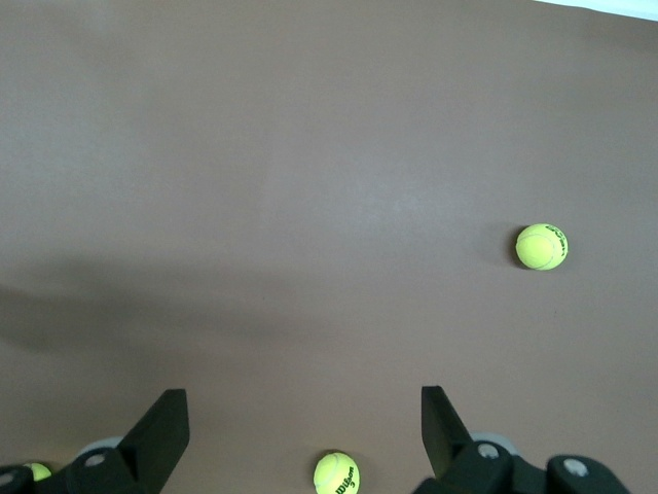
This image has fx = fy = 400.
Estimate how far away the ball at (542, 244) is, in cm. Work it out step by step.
Actual size ≈ 6.5 cm
Edge pixels: (542, 223), (542, 270)
Size in pixels = 270 - 223 = 47 px
Depth = focal length × actual size / size in pixels = 400 × 6.5 / 47 = 55.3 cm
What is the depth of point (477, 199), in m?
0.595
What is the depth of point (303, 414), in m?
0.611
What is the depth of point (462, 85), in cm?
58.7
